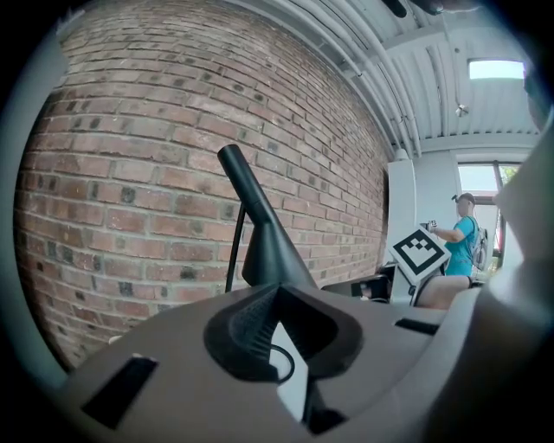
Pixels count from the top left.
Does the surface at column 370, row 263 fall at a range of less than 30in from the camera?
no
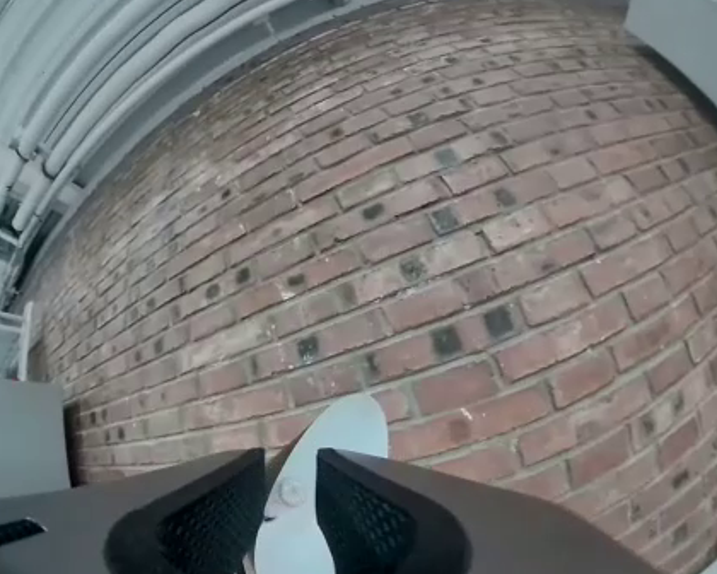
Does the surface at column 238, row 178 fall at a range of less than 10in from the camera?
no
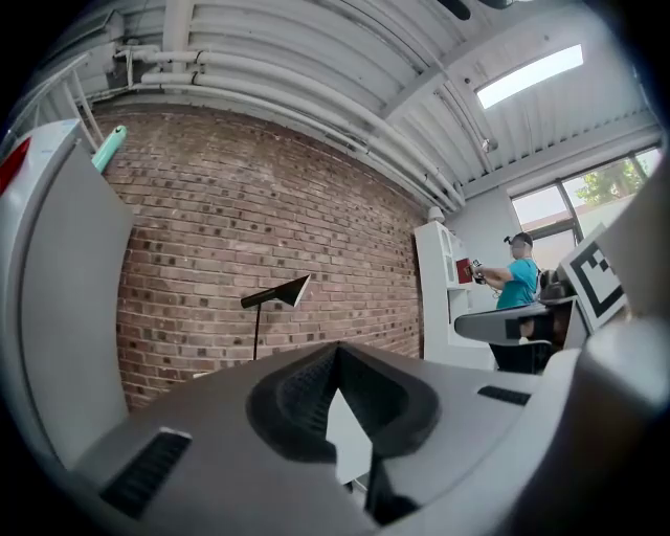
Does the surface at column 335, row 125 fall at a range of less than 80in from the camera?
yes
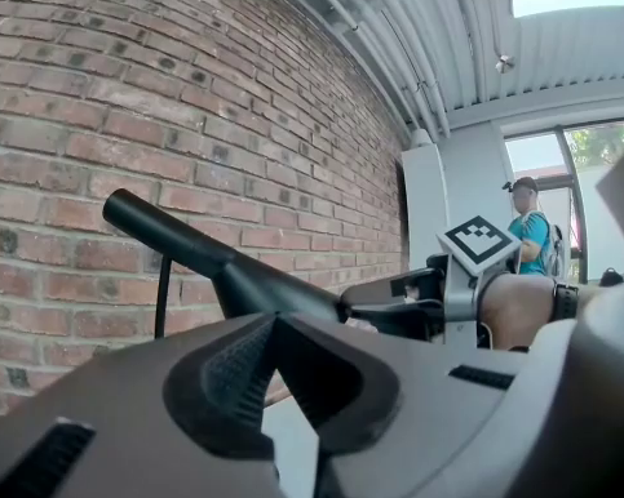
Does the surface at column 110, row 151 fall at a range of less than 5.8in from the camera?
no
